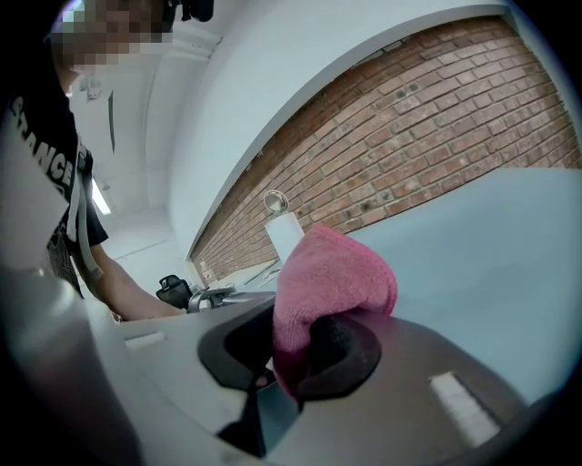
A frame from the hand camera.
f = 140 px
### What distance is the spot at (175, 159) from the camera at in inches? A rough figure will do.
Approx. 63 inches.

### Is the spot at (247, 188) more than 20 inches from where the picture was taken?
Yes.

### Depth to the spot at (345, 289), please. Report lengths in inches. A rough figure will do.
Approx. 3 inches.

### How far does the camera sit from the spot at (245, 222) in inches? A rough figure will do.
Approx. 44 inches.

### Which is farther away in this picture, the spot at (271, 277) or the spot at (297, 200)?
The spot at (297, 200).

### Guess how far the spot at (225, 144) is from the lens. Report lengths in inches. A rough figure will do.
Approx. 32 inches.

